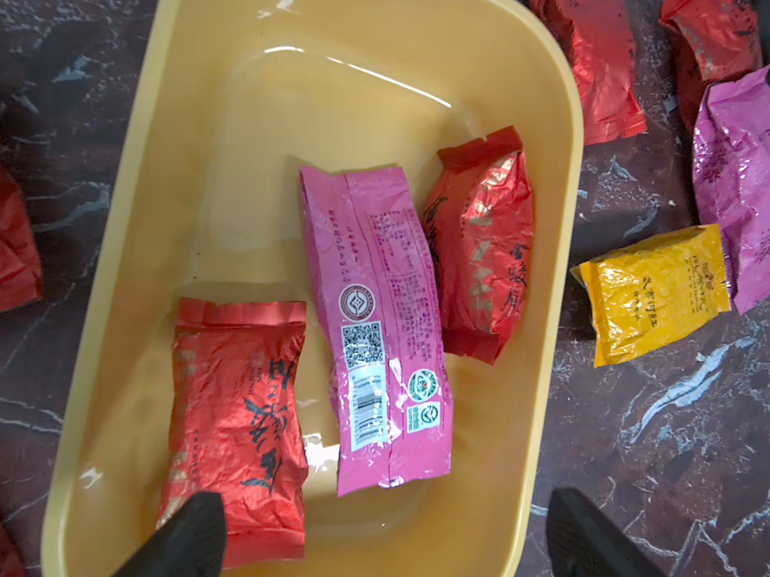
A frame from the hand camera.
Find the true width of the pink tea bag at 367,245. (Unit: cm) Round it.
5 cm
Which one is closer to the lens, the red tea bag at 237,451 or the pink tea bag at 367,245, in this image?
the red tea bag
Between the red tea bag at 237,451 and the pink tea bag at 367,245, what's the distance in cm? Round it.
9 cm
